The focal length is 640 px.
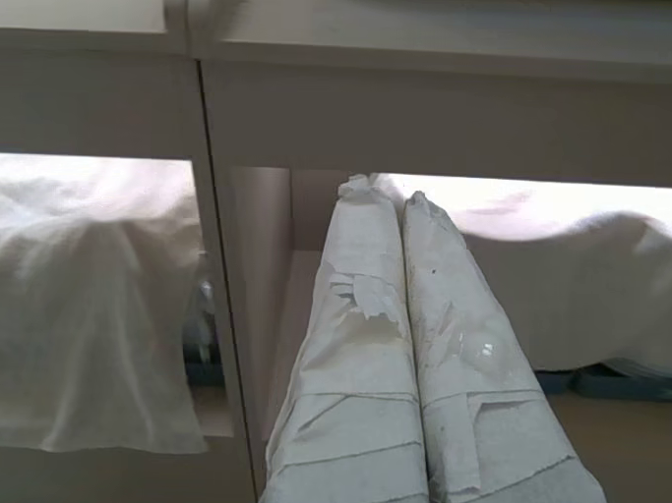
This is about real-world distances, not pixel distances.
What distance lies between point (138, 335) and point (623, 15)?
0.580 m

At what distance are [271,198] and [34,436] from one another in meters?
0.403

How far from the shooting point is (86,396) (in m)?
0.753

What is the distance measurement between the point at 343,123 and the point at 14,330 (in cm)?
51.5

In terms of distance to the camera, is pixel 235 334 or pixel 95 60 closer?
pixel 95 60

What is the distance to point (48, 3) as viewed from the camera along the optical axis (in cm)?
45.8

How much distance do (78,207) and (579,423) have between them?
25.73 inches

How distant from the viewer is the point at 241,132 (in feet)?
1.588

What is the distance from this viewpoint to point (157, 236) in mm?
724

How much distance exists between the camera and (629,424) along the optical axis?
78.3 cm

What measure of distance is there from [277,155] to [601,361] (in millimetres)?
485

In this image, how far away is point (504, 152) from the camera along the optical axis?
476mm

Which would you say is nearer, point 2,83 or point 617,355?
point 2,83

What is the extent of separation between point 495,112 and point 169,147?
24.6cm

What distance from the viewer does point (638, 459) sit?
753mm

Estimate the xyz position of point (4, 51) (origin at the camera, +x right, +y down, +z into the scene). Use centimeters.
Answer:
(-22.8, -13.8, 44.2)

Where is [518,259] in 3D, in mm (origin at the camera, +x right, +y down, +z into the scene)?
(195, 9, 683)

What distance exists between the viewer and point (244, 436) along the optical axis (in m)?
0.756

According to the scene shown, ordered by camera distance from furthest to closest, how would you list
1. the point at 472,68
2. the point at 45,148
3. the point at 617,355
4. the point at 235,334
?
the point at 617,355
the point at 235,334
the point at 45,148
the point at 472,68

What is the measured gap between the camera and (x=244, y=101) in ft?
1.522

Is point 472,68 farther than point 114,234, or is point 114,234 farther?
point 114,234

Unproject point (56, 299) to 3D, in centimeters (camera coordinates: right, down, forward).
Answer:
(-32.1, 5.5, 73.5)

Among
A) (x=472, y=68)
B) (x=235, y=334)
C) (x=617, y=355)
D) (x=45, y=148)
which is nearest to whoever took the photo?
(x=472, y=68)
